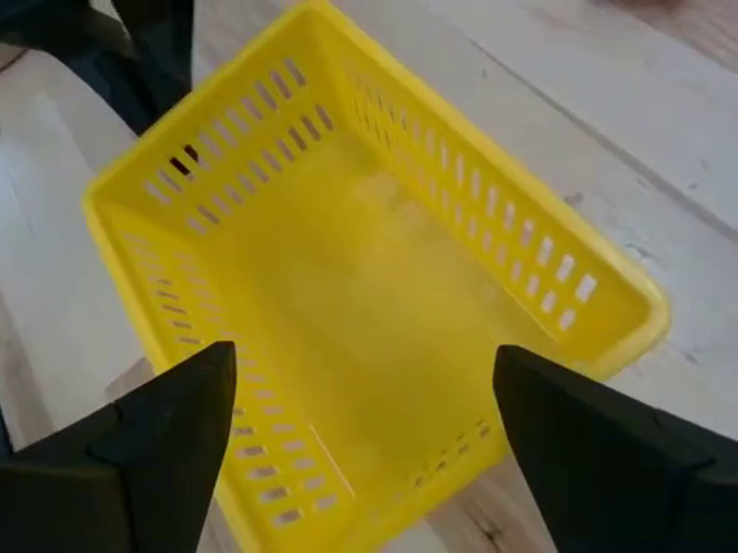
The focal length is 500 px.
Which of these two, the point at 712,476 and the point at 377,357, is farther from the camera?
the point at 377,357

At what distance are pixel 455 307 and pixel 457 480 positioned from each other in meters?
0.075

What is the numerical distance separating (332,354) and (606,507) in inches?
4.90

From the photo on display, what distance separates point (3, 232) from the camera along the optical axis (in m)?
0.264

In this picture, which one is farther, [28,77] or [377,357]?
[28,77]

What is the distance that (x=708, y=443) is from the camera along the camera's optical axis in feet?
0.224

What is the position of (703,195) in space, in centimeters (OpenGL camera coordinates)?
(11.0, 2.7, -17.6)

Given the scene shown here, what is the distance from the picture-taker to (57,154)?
272 mm

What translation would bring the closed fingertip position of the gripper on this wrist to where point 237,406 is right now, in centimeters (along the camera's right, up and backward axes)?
(-4.3, -2.4, -5.2)

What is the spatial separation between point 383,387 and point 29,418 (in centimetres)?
17.1

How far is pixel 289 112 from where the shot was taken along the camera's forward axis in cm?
19.9

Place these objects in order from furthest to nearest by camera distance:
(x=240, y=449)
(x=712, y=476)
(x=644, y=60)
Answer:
1. (x=644, y=60)
2. (x=240, y=449)
3. (x=712, y=476)

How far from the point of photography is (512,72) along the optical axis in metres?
0.209

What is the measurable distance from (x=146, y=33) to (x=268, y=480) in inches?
6.33

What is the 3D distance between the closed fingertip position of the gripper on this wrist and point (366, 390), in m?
0.075

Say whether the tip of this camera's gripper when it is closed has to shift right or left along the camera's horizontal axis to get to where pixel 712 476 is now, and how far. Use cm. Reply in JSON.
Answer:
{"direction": "right", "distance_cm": 3.9}

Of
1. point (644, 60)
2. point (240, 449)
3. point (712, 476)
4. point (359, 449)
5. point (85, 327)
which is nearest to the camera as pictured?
point (712, 476)

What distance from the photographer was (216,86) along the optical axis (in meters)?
0.176

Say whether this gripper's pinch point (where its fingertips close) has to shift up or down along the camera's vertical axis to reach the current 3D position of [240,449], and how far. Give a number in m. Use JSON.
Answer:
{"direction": "down", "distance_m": 0.032}

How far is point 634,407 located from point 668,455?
0.050ft

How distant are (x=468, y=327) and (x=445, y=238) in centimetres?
3.5

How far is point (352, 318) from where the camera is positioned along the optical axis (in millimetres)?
192

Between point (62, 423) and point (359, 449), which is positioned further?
point (62, 423)

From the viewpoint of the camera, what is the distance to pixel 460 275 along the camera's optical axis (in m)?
0.187

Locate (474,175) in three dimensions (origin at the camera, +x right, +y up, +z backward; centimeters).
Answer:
(3.1, 3.0, -15.3)

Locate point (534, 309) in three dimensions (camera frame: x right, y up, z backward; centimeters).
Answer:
(5.4, -1.1, -17.2)

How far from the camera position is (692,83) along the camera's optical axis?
188 millimetres
